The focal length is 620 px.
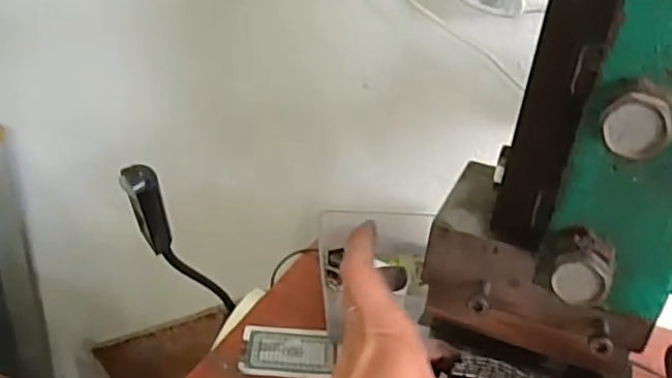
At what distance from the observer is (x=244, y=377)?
19.60 inches

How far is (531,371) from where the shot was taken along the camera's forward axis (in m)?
0.36

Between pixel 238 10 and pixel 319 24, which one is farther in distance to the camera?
pixel 238 10

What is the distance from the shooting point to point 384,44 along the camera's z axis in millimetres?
609

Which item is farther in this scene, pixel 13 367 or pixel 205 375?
pixel 13 367

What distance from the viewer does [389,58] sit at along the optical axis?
61.1cm

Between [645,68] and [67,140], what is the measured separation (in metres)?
0.91

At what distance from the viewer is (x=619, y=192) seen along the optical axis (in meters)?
0.19

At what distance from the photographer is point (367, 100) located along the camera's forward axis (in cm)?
64.3

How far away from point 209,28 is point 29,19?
304 millimetres

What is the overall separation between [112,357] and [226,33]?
551 millimetres

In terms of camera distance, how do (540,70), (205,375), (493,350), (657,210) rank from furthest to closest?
(205,375), (493,350), (540,70), (657,210)

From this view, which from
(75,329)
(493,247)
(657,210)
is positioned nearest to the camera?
(657,210)

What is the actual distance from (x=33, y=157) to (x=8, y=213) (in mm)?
90

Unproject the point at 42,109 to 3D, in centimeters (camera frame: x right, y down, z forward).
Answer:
(-42.8, -11.6, 90.7)

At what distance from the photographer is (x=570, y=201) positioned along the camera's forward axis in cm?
20.3

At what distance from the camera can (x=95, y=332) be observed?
3.465 feet

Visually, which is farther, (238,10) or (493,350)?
(238,10)

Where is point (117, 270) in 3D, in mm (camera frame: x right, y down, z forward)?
(-358, 133, 1016)

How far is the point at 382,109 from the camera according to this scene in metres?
0.63

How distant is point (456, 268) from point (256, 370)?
0.27 m

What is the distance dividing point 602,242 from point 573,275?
0.057 feet

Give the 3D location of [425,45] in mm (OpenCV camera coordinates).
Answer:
(84, -135, 585)
